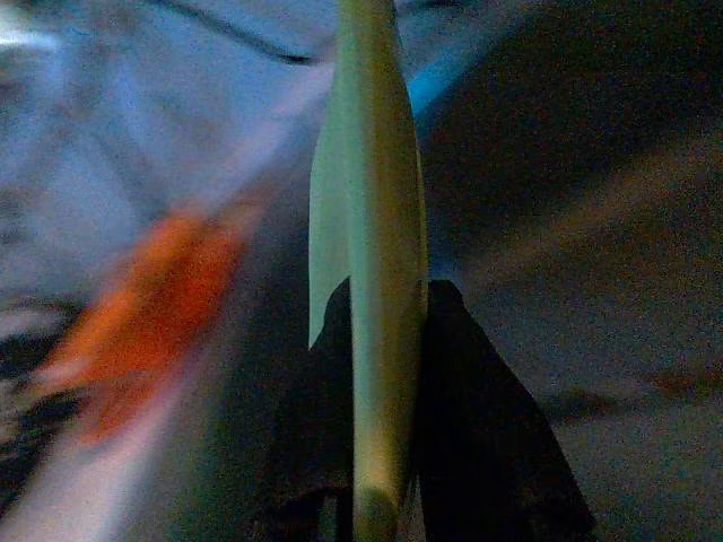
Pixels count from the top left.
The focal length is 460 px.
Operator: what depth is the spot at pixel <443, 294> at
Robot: It's about 84mm away.
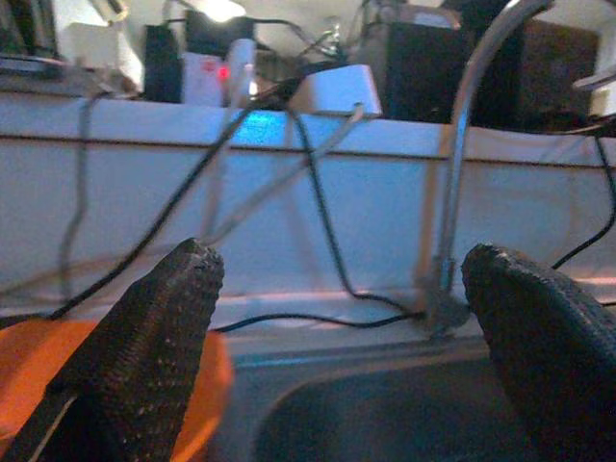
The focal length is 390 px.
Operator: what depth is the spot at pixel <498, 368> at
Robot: It's about 84mm away.
